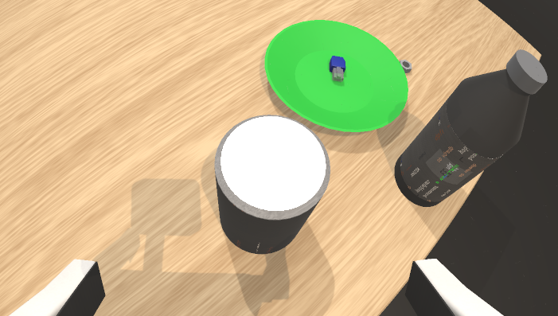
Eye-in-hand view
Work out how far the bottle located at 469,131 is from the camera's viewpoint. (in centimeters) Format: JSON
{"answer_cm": 23.2}

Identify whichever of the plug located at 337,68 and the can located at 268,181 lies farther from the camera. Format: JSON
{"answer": "plug"}

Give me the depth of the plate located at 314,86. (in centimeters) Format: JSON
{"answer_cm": 38.4}

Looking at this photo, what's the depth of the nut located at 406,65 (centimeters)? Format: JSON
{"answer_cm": 42.4}

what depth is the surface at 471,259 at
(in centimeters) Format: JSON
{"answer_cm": 96.0}

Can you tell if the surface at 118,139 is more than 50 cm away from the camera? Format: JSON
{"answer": false}

